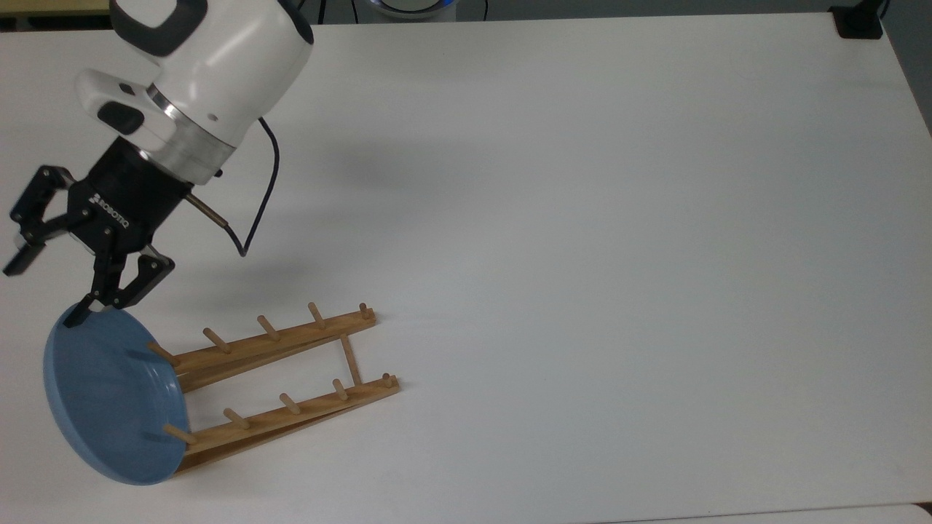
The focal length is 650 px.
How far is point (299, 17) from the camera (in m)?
0.557
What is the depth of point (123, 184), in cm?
55.1
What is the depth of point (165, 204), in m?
0.575
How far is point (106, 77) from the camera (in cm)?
52.8
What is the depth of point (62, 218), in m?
0.572
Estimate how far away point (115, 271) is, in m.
0.593
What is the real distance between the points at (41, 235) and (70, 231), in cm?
2.5
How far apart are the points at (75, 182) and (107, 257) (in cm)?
7.4
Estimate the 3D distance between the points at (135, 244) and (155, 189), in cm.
5.8
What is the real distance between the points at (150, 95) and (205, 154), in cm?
6.3
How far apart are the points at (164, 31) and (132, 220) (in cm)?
16.6
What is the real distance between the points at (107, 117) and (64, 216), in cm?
11.7
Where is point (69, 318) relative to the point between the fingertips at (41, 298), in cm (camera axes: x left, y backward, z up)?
-3.1, 0.9, -1.7
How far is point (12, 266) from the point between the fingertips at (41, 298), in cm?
3.7
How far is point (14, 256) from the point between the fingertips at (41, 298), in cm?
4.4
